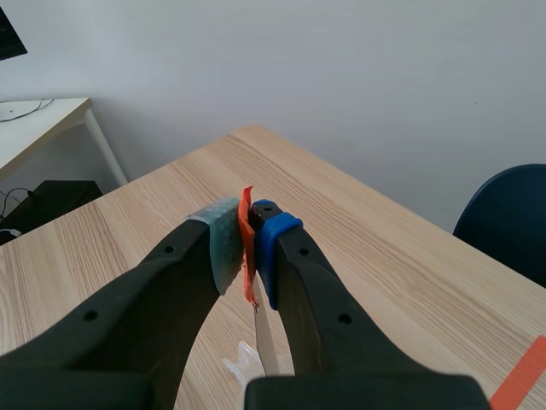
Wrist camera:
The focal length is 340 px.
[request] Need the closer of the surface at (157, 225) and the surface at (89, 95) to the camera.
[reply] the surface at (157, 225)
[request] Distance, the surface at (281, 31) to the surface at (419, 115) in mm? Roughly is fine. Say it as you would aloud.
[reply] four hundred thirty-eight millimetres
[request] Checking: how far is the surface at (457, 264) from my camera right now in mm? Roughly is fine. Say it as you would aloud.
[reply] four hundred fifty-four millimetres
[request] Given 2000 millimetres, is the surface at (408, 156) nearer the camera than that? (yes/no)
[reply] yes
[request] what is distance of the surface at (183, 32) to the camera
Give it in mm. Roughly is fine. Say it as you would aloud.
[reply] nine hundred four millimetres
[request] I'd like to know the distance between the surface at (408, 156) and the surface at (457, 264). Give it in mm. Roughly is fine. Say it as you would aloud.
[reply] six hundred twenty-two millimetres
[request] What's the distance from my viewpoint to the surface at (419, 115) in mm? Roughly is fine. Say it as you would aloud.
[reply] nine hundred twenty millimetres
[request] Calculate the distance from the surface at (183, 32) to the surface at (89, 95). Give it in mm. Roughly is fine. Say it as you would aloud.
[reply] four hundred forty-one millimetres
